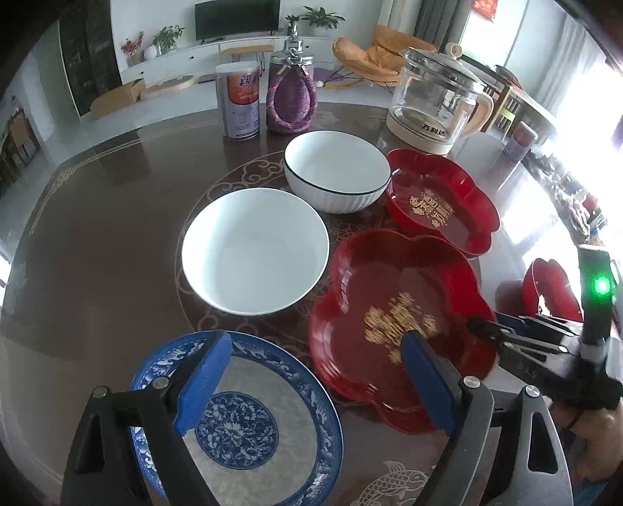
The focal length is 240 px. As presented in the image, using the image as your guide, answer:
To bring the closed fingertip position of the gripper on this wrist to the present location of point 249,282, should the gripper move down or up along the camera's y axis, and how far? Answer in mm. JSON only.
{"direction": "up", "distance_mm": 22}

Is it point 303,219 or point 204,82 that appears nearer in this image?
point 303,219

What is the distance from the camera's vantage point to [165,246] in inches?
8.92

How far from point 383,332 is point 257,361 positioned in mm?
111

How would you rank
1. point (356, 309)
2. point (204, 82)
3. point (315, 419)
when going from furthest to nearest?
point (204, 82)
point (356, 309)
point (315, 419)

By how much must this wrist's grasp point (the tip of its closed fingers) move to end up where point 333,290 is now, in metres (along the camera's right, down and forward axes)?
(0.015, -0.016, 0.054)

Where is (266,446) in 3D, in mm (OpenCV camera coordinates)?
(-38, 140, 145)

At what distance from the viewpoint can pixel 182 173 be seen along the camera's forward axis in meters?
0.282

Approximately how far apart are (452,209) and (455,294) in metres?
0.149

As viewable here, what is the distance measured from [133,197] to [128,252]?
0.099m

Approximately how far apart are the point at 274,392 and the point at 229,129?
0.351 meters

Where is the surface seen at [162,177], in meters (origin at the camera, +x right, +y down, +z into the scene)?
(-0.219, -0.129, 0.276)

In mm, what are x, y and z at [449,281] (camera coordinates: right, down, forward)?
(138, 15, 220)

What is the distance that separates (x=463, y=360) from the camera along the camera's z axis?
0.183m

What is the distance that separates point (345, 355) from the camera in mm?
188

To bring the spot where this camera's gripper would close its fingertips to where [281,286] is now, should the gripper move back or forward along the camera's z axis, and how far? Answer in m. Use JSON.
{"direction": "forward", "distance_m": 0.062}

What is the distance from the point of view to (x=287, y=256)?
0.679 ft

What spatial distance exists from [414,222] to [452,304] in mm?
94

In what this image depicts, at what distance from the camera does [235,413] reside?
15.5 centimetres

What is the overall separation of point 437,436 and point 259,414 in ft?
0.544

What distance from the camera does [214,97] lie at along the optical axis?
57.35 inches

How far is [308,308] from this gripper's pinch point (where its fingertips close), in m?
0.084

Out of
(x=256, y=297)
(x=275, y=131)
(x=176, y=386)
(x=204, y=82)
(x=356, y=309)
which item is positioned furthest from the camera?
(x=204, y=82)

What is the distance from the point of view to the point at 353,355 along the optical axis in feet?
0.619

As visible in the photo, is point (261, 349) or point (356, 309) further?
point (356, 309)

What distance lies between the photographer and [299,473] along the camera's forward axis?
0.408ft
